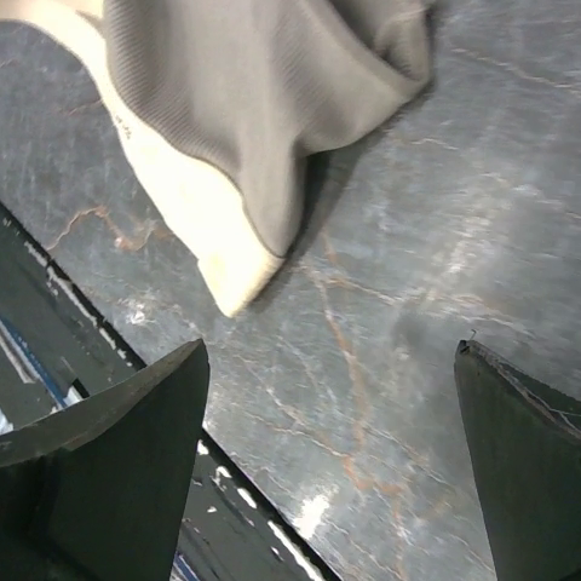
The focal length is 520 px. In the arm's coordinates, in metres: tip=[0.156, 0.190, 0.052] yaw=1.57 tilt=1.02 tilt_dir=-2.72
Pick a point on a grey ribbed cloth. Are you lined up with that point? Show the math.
Grey ribbed cloth: pixel (262, 81)
Going straight down, the gripper lands at: (403, 339)
Error right in the picture ≈ -0.044 m
Error up in the picture ≈ 0.094 m
Picture right, in the arm's axes = (cos(yaw), sin(yaw)) = (cos(1.57), sin(1.57)) = (0.001, 1.000)
Picture up, in the arm's axes = (-sin(yaw), cos(yaw)) = (-1.000, 0.001)
Move = error right · picture right + error up · picture up = -0.044 · (0.001, 1.000) + 0.094 · (-1.000, 0.001) = (-0.094, -0.044) m
New position = tip + move = (0.156, 0.190) + (-0.094, -0.044) = (0.062, 0.146) m
Distance to move = √((-0.094)² + (-0.044)²) = 0.104 m
Lined up (within 0.02 m)? 0.104 ≥ 0.02, so no
